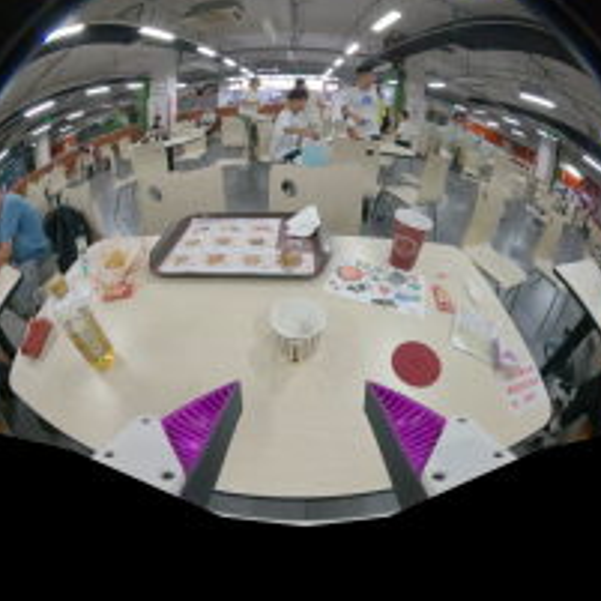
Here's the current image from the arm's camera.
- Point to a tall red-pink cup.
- [411, 237]
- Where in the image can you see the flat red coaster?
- [417, 363]
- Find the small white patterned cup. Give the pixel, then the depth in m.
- [294, 327], 0.423 m
